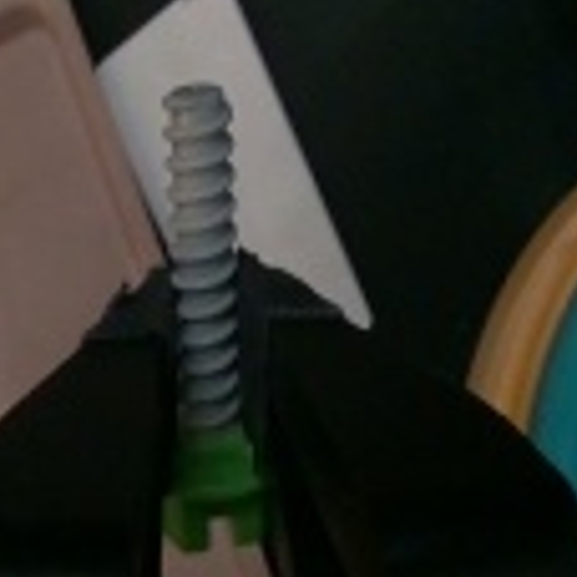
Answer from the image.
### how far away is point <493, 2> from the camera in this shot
261 millimetres

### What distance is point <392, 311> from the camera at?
272 millimetres

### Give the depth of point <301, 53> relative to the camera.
268 millimetres

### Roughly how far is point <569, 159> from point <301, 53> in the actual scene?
88 millimetres

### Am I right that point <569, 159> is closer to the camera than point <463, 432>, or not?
No

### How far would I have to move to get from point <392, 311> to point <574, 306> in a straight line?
128 millimetres

